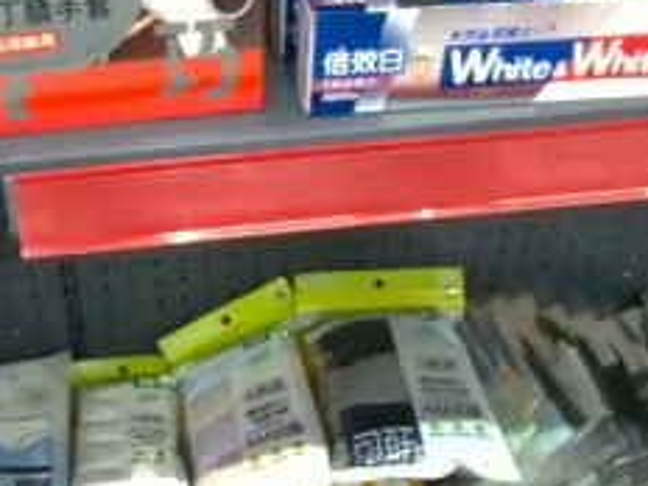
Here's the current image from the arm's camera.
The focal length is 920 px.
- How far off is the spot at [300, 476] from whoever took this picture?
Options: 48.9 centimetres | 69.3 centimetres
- 69.3 centimetres
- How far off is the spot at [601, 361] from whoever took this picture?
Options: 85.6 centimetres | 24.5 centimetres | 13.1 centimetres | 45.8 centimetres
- 85.6 centimetres
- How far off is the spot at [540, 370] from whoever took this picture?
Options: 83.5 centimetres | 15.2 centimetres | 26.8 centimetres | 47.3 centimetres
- 83.5 centimetres
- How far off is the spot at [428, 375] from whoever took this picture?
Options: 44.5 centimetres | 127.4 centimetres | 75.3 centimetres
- 75.3 centimetres
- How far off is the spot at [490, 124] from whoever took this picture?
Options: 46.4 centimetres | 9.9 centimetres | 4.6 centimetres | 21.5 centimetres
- 46.4 centimetres
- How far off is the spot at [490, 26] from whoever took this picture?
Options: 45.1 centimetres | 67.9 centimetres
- 45.1 centimetres
